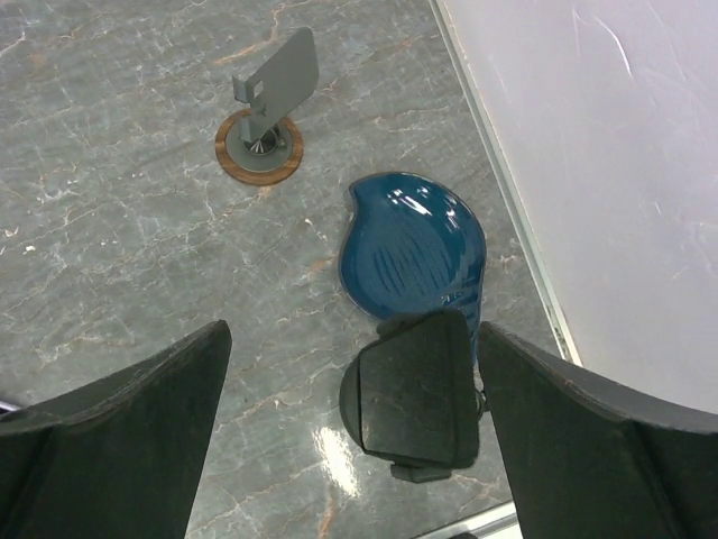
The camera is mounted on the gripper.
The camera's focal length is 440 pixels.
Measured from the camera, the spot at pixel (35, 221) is 16.6 inches away.
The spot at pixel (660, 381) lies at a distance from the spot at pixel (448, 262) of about 9.2 inches.
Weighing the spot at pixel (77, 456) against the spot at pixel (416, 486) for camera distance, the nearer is the spot at pixel (77, 456).
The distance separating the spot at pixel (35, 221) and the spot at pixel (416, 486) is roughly 17.6 inches.
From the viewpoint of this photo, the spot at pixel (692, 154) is 13.7 inches away.
